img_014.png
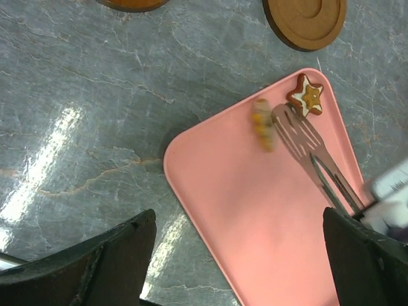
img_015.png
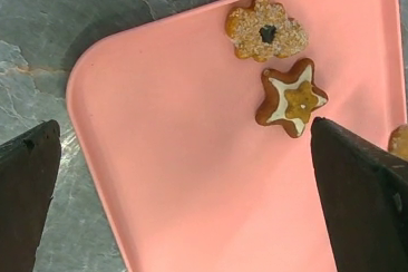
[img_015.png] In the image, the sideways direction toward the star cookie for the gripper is right.
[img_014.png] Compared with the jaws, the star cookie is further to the right in the image.
